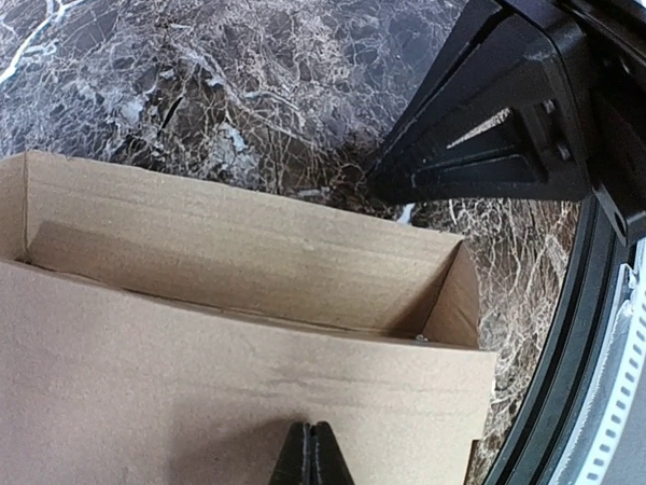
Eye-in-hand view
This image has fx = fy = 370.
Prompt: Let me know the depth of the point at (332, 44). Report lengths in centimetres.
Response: 17.4 centimetres

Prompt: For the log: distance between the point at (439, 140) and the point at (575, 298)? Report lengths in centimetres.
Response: 15.9 centimetres

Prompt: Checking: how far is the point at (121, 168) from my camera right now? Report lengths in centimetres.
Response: 11.6 centimetres

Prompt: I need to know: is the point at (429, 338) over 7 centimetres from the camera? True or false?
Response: True

